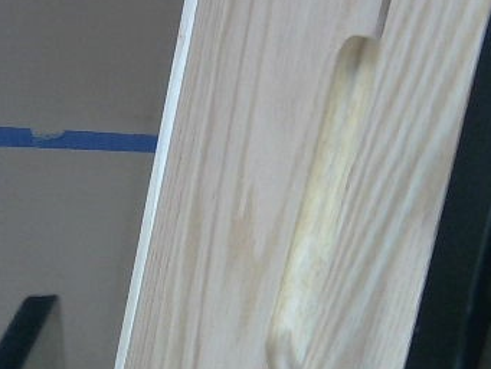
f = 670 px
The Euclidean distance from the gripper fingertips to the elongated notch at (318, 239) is 2.8 inches.
